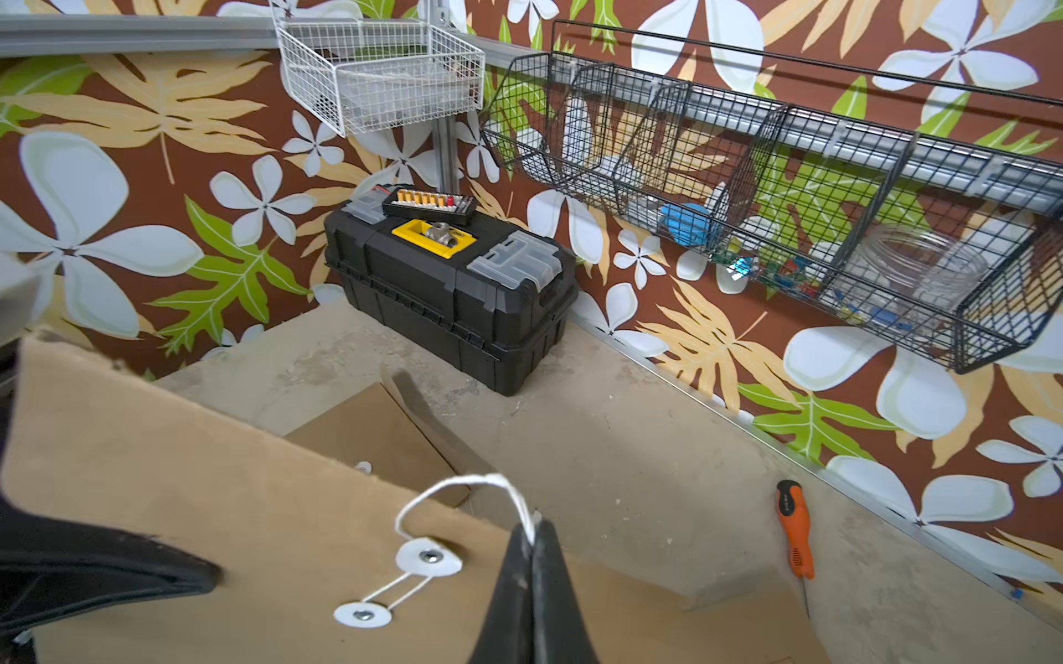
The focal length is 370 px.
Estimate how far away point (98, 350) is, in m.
0.55
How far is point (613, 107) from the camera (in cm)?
54.3
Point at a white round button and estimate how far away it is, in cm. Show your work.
Pixel: (360, 614)
Edges: (334, 615), (391, 615)
Span in the image = 391 - 334 = 57 px
True span ≈ 2.5 cm
Distance from the camera = focal length * true span / span in the image = 370 * 2.5 / 57 = 16.2 cm
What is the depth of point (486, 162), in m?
0.78
